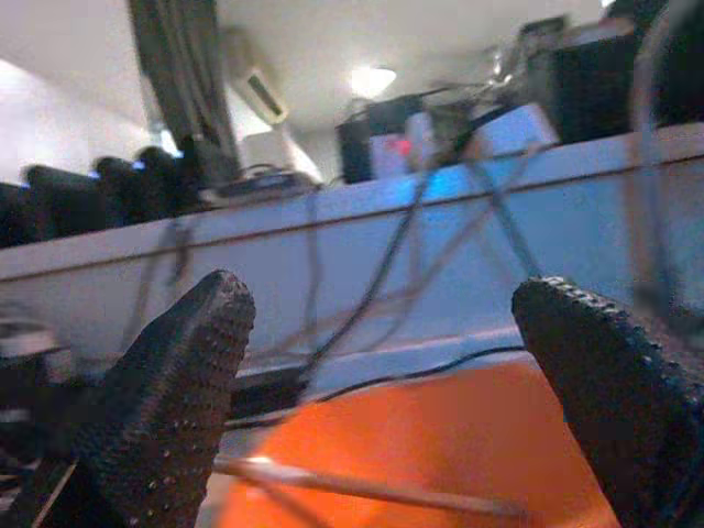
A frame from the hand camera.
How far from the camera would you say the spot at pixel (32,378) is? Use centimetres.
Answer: Looks like 48.4 centimetres.
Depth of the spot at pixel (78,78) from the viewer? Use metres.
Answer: Estimated at 0.981 metres.
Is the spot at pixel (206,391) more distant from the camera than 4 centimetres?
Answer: Yep
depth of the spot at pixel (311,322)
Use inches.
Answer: Its depth is about 21.1 inches.
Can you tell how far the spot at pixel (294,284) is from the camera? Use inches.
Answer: The spot at pixel (294,284) sits about 21.0 inches away.
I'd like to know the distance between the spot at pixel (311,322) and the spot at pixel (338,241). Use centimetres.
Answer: Looks like 10.3 centimetres.
